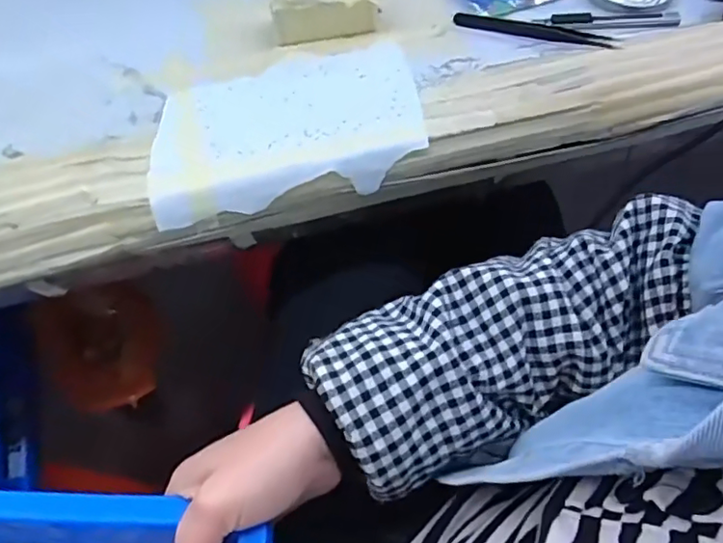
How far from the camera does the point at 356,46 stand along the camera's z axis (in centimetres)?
44.5

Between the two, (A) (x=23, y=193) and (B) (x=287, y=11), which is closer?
(A) (x=23, y=193)

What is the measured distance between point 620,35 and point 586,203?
183 mm

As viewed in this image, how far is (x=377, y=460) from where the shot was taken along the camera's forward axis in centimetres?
30.6

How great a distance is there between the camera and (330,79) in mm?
431

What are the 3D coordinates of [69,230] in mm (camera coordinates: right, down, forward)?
(-177, -26, 380)

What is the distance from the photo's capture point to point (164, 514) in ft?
1.052

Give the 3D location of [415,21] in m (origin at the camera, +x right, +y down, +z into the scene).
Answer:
(0.044, -0.200, 0.458)

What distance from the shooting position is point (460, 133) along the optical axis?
399 mm

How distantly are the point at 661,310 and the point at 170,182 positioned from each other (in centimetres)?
30.7

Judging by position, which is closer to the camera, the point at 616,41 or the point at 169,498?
the point at 169,498

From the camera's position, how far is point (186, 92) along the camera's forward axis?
439 millimetres

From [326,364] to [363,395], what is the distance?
27 mm

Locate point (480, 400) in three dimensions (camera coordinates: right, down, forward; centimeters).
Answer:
(6.5, 6.9, 31.6)

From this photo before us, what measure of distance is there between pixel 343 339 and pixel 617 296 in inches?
6.18

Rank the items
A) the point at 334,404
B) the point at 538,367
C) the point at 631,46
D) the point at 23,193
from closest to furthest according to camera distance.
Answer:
the point at 334,404 < the point at 538,367 < the point at 23,193 < the point at 631,46

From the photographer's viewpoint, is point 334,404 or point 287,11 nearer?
point 334,404

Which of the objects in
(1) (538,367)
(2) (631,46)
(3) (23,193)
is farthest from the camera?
(2) (631,46)

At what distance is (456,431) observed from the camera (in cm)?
31.7

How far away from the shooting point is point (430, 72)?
1.414ft

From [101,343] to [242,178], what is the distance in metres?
0.465

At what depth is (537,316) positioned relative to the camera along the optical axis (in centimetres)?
32.6

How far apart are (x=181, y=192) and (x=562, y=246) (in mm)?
243
